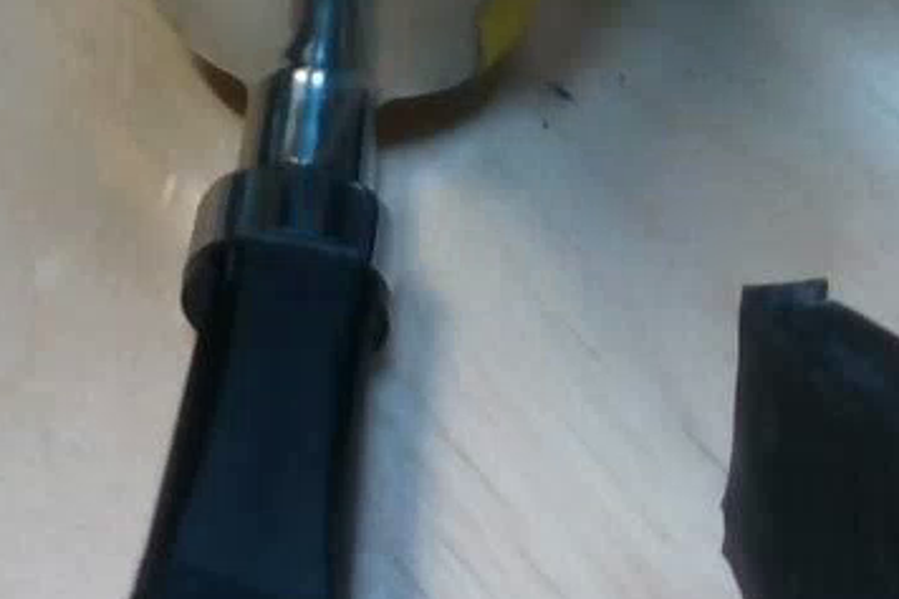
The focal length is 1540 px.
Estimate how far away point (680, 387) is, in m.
0.20
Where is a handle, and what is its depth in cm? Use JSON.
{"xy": [243, 574], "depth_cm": 15.8}
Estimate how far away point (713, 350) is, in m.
0.20
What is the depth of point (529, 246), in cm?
21.3
